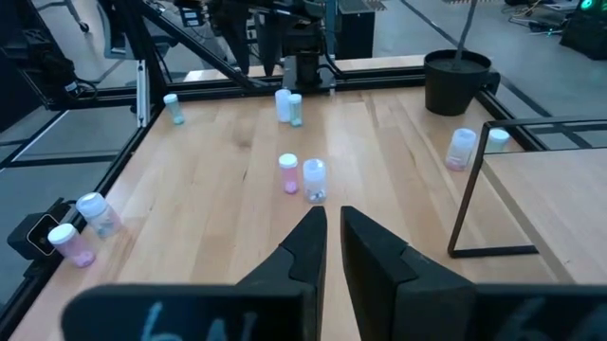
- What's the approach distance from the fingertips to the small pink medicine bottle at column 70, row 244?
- 22.2 centimeters
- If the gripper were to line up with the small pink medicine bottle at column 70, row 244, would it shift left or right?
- Left
